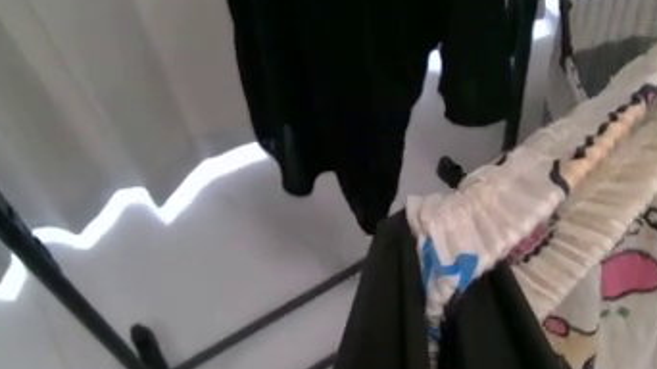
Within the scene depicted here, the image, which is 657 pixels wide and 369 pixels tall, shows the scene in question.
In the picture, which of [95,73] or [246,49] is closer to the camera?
[246,49]

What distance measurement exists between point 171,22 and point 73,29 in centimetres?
15.8

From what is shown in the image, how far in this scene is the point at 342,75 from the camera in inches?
28.76

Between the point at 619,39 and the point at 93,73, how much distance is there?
94.5 cm

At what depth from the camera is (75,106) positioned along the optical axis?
3.679 feet

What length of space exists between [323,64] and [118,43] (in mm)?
491

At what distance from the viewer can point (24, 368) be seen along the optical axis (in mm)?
1146

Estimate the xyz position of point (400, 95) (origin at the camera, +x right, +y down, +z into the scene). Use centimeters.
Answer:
(8.6, -10.4, 74.4)

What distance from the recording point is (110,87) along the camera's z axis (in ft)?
3.629

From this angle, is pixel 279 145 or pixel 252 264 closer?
pixel 279 145

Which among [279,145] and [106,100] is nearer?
[279,145]

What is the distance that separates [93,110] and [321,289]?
52.2cm

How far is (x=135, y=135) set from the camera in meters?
1.186

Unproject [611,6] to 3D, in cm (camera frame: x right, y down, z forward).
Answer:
(50.8, -31.7, 111.4)

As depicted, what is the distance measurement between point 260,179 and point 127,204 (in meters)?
0.279

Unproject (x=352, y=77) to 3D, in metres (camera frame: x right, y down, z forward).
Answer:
(0.028, -0.120, 0.727)

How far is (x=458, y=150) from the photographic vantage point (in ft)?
4.586

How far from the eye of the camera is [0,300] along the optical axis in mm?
1229

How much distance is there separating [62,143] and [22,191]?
0.116 m

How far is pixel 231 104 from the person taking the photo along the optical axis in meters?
1.268

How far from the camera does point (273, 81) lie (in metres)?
0.790
